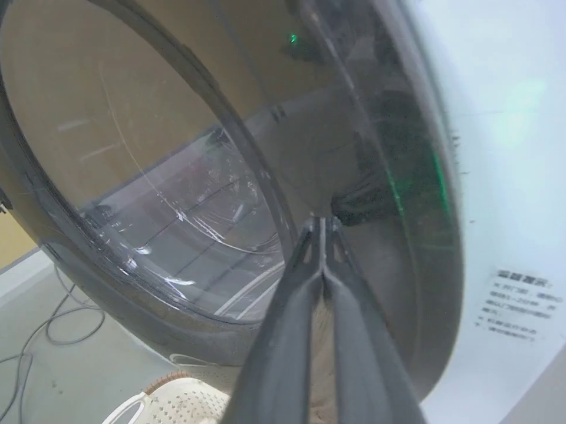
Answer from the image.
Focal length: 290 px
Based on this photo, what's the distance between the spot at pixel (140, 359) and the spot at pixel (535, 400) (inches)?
31.3 in.
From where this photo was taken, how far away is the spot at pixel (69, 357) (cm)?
69.8 cm.
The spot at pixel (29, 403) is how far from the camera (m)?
0.621 m.
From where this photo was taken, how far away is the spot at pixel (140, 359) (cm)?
66.9 cm.
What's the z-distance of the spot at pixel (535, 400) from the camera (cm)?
45.8 cm.
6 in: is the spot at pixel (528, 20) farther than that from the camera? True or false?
False.
